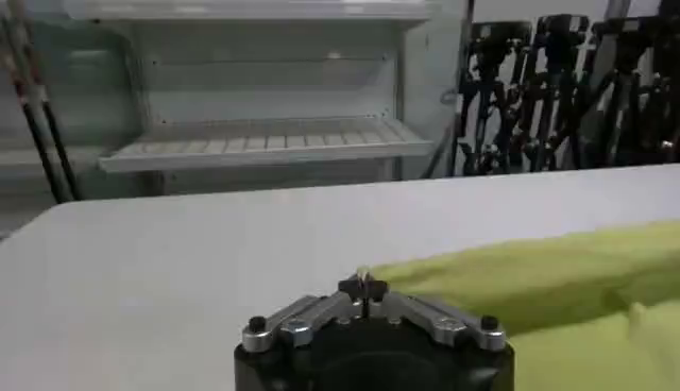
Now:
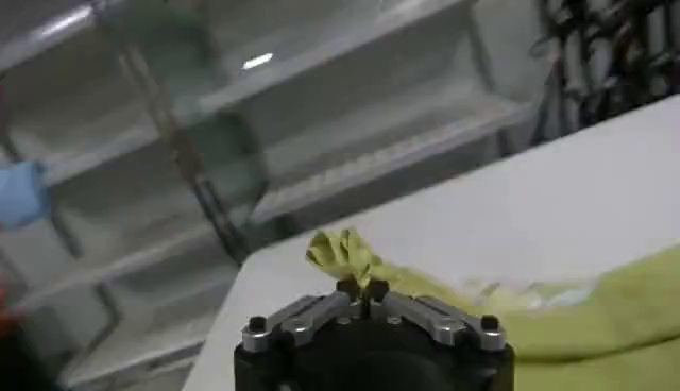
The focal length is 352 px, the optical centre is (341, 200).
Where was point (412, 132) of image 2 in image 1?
[316, 131]
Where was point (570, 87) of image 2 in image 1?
[463, 140]
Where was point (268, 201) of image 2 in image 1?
[131, 151]
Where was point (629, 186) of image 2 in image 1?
[481, 239]
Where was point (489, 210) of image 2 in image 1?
[352, 227]
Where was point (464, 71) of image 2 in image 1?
[383, 92]
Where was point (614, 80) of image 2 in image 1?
[495, 147]
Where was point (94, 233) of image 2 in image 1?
out of view
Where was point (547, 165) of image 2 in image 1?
[421, 199]
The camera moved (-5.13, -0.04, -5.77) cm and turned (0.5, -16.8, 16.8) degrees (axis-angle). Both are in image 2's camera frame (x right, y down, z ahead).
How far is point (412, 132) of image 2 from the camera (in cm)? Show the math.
In image 1: (316, 131)
Lens distortion: small
Corrected for the turn = (316, 131) rotated by (-0.5, 16.8, -16.8) degrees = (400, 128)
Disparity in x = 400 - 412 = -12 px
Pixels from centre = 400 - 341 = 59 px
Depth = (focal length * move right - pixels from centre * move ahead) / disparity = (352 * (-5.13) - 59 * (-5.77)) / (-12) = (-1805.76 - (-340.43)) / (-12) = -1465.33 / (-12) = 122.1 cm
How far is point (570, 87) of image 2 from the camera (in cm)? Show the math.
In image 1: (463, 140)
Lens distortion: small
Corrected for the turn = (463, 140) rotated by (-0.5, 16.8, -16.8) degrees = (566, 80)
Disparity in y = 80 - 87 = -7 px, too small to triangulate
Depth by eye: about 115.1 cm
